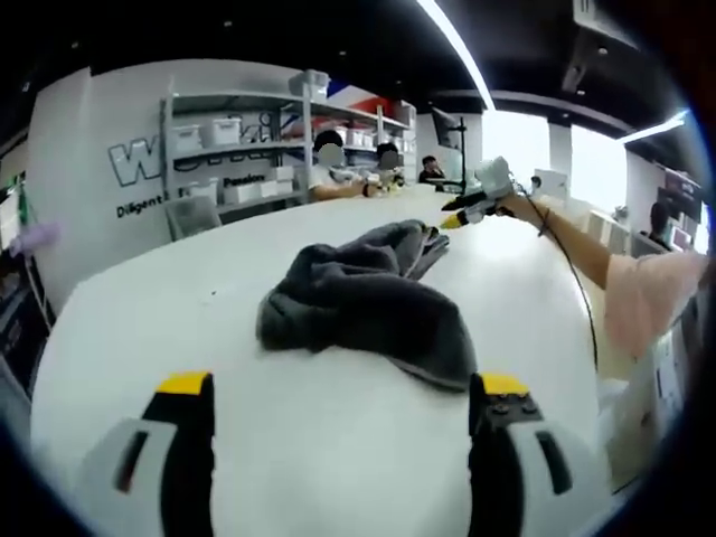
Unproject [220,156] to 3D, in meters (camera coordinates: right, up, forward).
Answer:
(-1.462, 1.261, 2.132)

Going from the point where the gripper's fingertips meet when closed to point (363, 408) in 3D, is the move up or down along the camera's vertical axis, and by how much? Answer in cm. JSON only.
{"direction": "down", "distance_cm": 7.5}

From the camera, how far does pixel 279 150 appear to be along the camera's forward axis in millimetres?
2666

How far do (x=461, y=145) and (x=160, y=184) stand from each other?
2.93 metres

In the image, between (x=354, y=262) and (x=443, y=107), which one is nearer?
(x=354, y=262)

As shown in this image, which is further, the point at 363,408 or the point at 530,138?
the point at 530,138

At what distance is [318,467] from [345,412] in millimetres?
59

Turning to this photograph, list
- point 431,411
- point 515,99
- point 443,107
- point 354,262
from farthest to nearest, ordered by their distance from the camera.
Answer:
1. point 443,107
2. point 515,99
3. point 354,262
4. point 431,411

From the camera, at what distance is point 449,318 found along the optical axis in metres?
0.22

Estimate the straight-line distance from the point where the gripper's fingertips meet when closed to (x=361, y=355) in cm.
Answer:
13.1

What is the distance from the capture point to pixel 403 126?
161.51 inches

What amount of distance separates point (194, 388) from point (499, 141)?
20.535ft

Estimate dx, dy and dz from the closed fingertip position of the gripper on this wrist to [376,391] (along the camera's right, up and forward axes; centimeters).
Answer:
(2.7, -6.6, 7.7)

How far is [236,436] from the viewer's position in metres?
0.15

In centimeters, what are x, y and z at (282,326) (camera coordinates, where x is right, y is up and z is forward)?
(-7.8, -6.6, 25.4)

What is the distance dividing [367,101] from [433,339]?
5099 millimetres

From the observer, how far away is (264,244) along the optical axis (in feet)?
2.03

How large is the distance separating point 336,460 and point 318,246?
27.7cm

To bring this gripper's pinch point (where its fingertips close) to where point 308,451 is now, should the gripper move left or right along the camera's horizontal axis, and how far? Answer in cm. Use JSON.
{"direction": "left", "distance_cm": 3.1}

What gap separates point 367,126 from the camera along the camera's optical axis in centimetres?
386.9

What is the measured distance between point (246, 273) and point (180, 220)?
1.22 m

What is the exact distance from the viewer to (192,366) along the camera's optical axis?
0.22 meters

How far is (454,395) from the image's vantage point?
0.18 meters

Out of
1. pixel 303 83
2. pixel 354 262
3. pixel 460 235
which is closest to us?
pixel 354 262

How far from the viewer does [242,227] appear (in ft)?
2.72

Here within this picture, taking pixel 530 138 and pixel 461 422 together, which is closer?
pixel 461 422

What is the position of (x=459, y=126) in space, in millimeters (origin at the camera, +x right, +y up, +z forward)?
(988, 1290, 1698)
